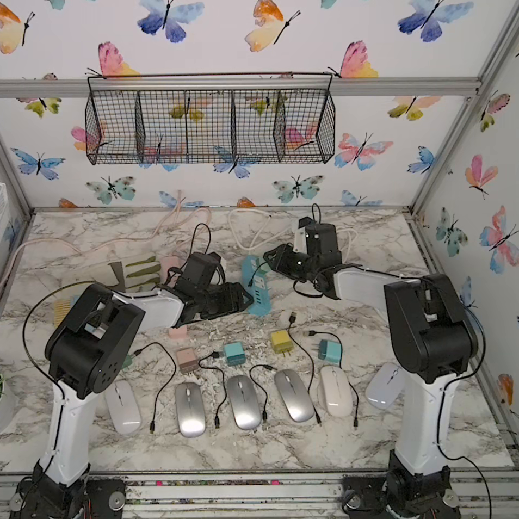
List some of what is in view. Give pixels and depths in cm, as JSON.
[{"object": "yellow green charger plug", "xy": [282, 344], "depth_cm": 94.4}, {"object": "pink charger plug", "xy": [188, 358], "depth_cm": 91.6}, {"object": "teal plug on teal strip", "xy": [328, 350], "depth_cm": 92.3}, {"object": "teal charger plug", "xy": [235, 353], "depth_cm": 92.5}, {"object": "black charging cable white mouse", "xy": [137, 352], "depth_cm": 94.1}, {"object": "silver mouse", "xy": [294, 398], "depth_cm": 86.7}]
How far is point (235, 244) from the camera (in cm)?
115.0
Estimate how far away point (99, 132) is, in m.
1.03
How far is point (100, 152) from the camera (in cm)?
99.8
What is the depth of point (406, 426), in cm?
64.1
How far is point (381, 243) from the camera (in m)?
1.15
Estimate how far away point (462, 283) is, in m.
1.07
